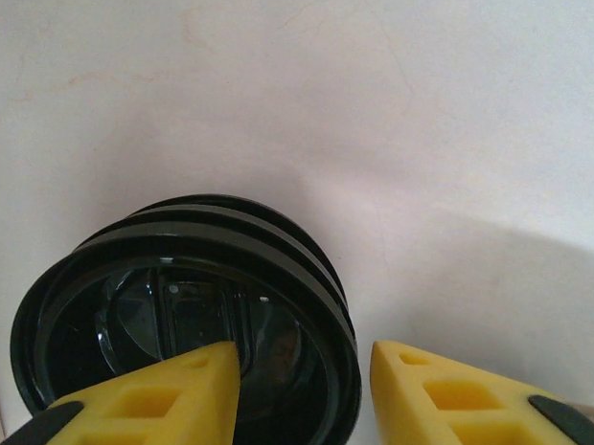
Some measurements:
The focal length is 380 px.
Question: how far away is the surface at x=340, y=434 from the camera in this shot
Give it in millimeters.
Answer: 105

Question: For this image, determine the depth of the surface at x=338, y=86. Give it in millimeters.
Answer: 143

Question: closer to camera: the surface at x=60, y=308 or the surface at x=438, y=230?
Answer: surface at x=60, y=308

